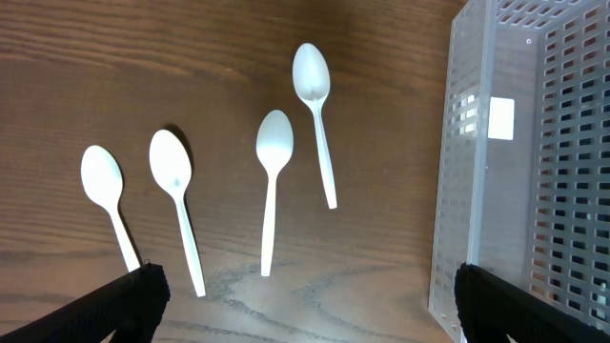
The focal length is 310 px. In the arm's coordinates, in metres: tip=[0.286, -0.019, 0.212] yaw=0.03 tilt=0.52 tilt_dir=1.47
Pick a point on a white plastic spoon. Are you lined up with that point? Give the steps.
White plastic spoon: at (274, 139)
Where the gripper would land: (288, 218)
Gap right in the image ≈ -0.016 m
Gap up in the image ≈ 0.081 m
Image right, in the arm's axes = (cos(yaw), sin(yaw)) = (cos(0.03), sin(0.03)) = (1.000, 0.030)
Image up, in the arm's axes = (-sin(yaw), cos(yaw)) = (-0.030, 1.000)
Move = gap right · image right + gap up · image up = -0.016 · (1.000, 0.030) + 0.081 · (-0.030, 1.000) = (-0.018, 0.081) m
New position = tip + move = (0.286, -0.019) + (-0.018, 0.081) = (0.268, 0.062) m
Distance to move = √((-0.018)² + 0.081²) = 0.083 m
Lined up (within 0.02 m)? 0.083 ≥ 0.02, so no
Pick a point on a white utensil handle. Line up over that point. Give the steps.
White utensil handle: at (192, 252)
Where the gripper would land: (288, 218)
Gap right in the image ≈ -0.096 m
Gap up in the image ≈ -0.034 m
Image right, in the arm's axes = (cos(yaw), sin(yaw)) = (cos(0.03), sin(0.03)) = (1.000, 0.030)
Image up, in the arm's axes = (-sin(yaw), cos(yaw)) = (-0.030, 1.000)
Move = gap right · image right + gap up · image up = -0.096 · (1.000, 0.030) + (-0.034) · (-0.030, 1.000) = (-0.095, -0.037) m
New position = tip + move = (0.286, -0.019) + (-0.095, -0.037) = (0.191, -0.056) m
Distance to move = √((-0.095)² + (-0.037)²) = 0.102 m
Lined up before moving (within 0.02 m)? 0.102 ≥ 0.02, so no
